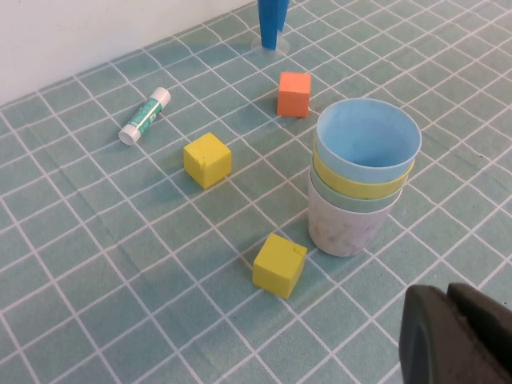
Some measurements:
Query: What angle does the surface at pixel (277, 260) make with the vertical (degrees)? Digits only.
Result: 90
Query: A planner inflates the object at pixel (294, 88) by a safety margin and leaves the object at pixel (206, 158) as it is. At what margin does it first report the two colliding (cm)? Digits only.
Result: 10.5
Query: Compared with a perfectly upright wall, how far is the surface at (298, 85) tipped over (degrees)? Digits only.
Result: 88
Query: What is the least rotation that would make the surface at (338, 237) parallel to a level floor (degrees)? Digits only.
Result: 81
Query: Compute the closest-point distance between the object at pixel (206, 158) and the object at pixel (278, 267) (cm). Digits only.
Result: 10.0
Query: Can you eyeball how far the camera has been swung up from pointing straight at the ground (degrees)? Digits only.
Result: 40
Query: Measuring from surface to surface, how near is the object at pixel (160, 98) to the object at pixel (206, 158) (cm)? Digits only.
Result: 6.7
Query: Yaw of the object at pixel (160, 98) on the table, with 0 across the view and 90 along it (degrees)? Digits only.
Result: 66
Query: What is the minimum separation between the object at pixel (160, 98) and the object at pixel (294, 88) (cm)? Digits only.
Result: 12.5
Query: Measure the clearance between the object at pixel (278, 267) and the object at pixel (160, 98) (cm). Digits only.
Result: 19.6
